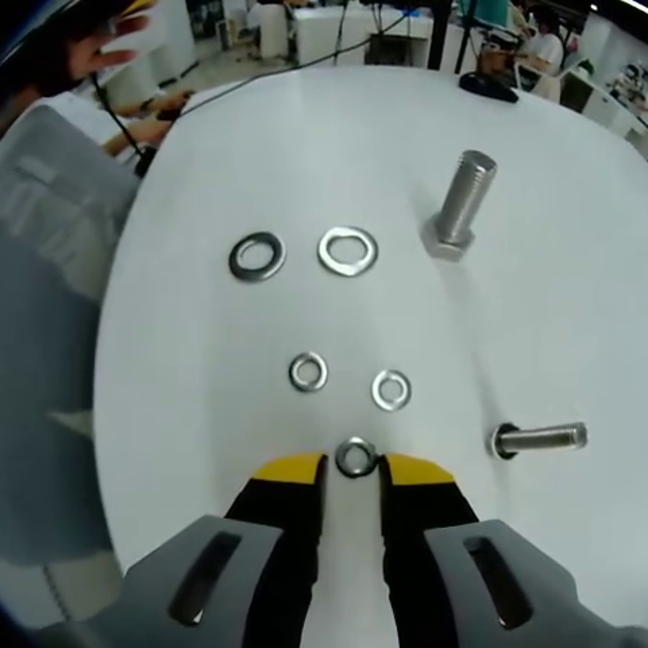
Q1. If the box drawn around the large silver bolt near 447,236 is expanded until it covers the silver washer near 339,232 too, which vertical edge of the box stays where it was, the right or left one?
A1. Right

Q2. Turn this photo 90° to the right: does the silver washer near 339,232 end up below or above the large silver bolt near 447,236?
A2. Above

